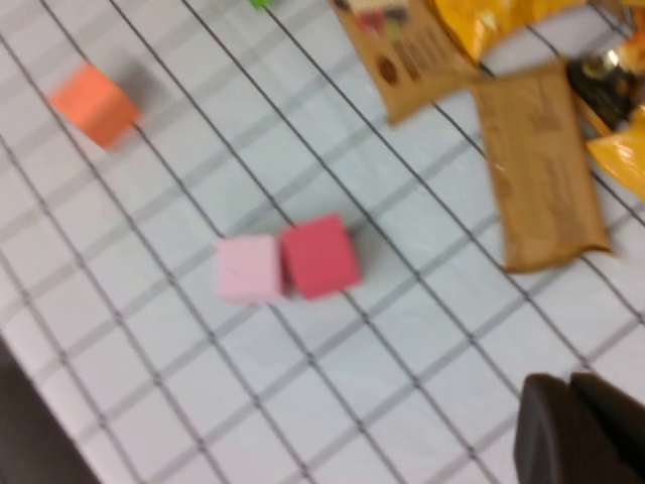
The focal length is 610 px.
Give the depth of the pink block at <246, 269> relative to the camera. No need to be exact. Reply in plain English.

Looks like 14in.

